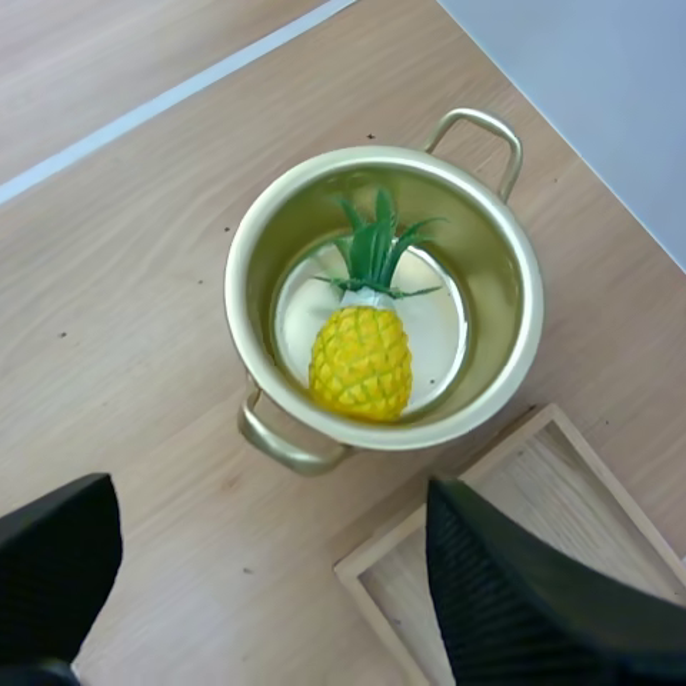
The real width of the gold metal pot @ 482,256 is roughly 6 inches.
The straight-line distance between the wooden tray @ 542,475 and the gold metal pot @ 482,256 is 5 inches.
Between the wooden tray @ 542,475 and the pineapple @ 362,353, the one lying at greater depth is the wooden tray.
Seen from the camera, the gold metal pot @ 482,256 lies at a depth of 13 inches.
